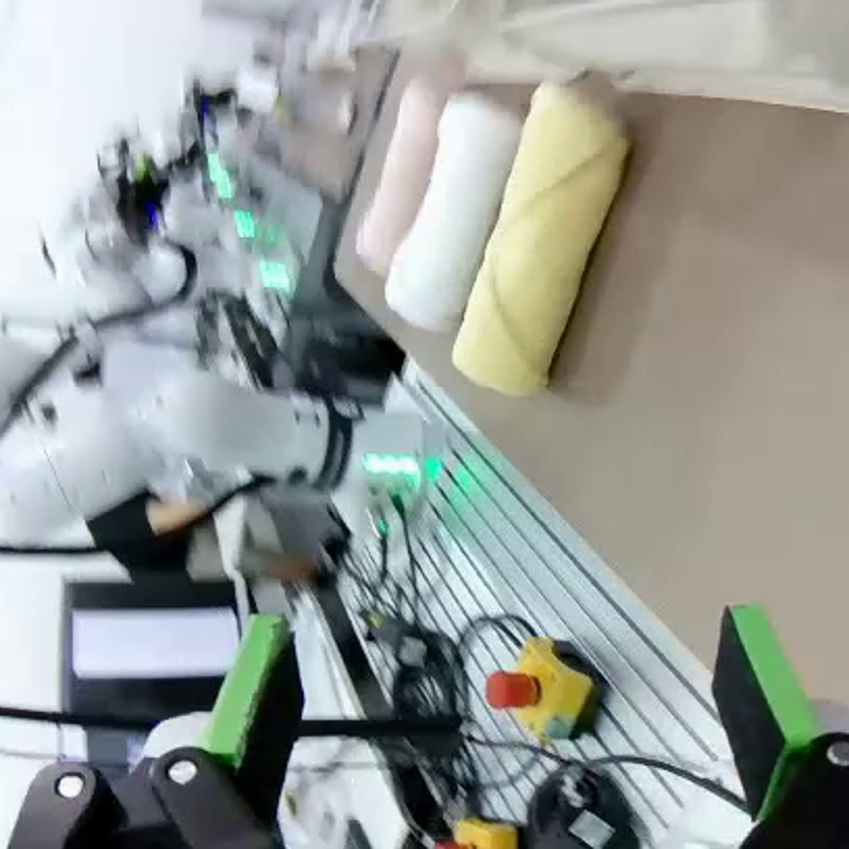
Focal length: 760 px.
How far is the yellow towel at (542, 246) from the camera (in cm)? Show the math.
Real size: about 22.1 cm
Edge pixels: (496, 390), (589, 101)
Size in pixels = sqrt((589 - 496)^2 + (390 - 101)^2) = 304 px
Depth = focal length * real size / size in pixels = 760 * 22.1 / 304 = 55.2 cm
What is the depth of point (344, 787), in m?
1.108
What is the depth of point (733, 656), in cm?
12.5
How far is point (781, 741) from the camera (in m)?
0.099
